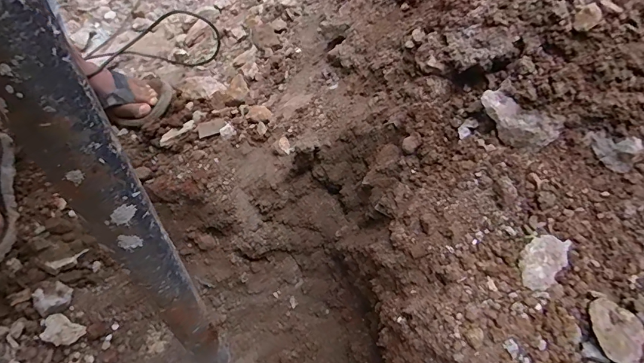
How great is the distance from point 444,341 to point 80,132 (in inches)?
14.99

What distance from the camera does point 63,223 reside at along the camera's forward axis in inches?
24.22

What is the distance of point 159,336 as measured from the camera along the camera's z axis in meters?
0.626

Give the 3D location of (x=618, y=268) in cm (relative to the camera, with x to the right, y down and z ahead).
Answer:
(31.2, 9.2, 42.2)

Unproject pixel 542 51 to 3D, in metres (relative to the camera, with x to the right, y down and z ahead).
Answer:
(0.235, -0.139, 0.427)

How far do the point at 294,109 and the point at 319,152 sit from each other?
96 millimetres

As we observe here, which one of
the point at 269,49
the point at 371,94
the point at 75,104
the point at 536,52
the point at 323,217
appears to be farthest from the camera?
the point at 269,49

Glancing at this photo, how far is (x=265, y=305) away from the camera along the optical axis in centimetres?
66.8

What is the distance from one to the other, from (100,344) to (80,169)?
1.642 feet

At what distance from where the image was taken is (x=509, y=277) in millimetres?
418

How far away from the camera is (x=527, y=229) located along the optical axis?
1.417 feet

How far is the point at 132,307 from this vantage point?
63.5 cm

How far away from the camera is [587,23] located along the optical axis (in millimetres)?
399

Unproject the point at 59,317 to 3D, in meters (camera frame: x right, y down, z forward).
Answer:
(-0.396, 0.206, 0.561)

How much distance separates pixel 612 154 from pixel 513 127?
0.108 metres

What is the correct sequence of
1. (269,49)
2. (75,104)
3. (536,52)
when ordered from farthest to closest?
(269,49) → (536,52) → (75,104)

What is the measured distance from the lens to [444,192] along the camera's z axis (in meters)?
0.453

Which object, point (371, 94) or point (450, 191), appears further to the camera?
point (371, 94)

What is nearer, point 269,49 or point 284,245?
point 284,245

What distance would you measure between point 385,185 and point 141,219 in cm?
31.3

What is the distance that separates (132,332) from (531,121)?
0.649 meters

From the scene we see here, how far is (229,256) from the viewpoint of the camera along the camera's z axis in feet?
2.245

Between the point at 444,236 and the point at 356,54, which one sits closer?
the point at 444,236
